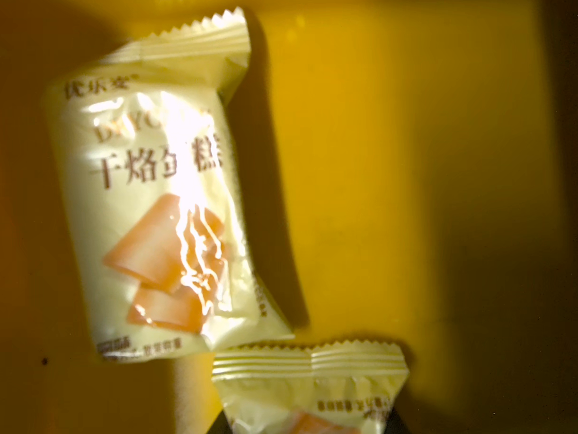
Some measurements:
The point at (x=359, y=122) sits 0.09 m from the camera.
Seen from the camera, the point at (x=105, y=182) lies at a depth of 0.08 m.
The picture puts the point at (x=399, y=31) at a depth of 0.09 m.
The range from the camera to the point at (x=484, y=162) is 0.09 m.
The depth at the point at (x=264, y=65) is 0.09 m.
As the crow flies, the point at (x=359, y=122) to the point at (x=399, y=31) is 0.03 m.
